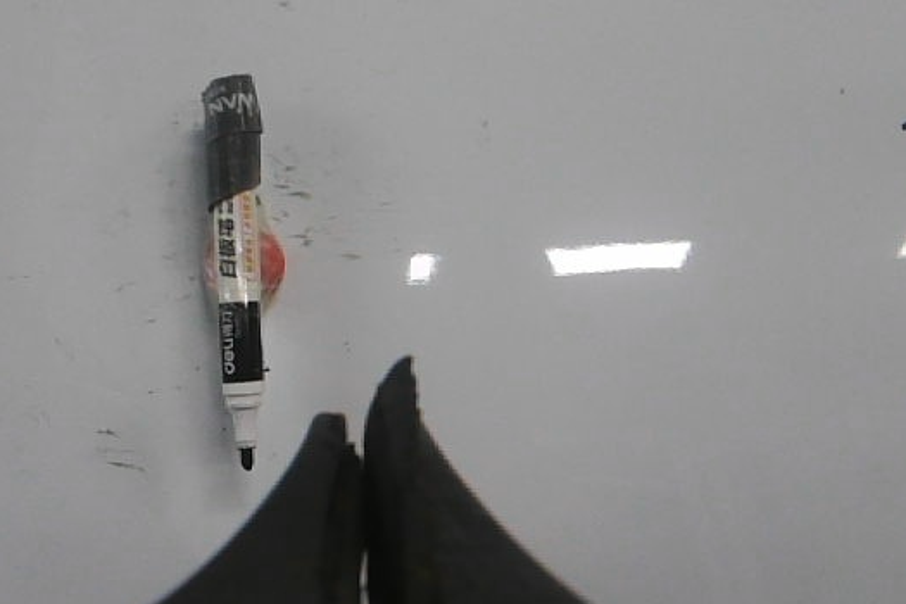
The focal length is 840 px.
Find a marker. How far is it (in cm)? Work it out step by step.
Position in the image: (233, 119)
Edge pixels: (230, 77), (248, 468)
Apparent size = √((248 − 230)² + (468 − 77)²) = 391 px
Real size ≈ 13.9 cm
Distance = focal length × real size ÷ apparent size = 840 × 13.9 ÷ 391 = 29.9 cm
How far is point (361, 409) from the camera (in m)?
0.317
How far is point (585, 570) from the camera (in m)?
0.317
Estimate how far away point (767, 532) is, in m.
0.318
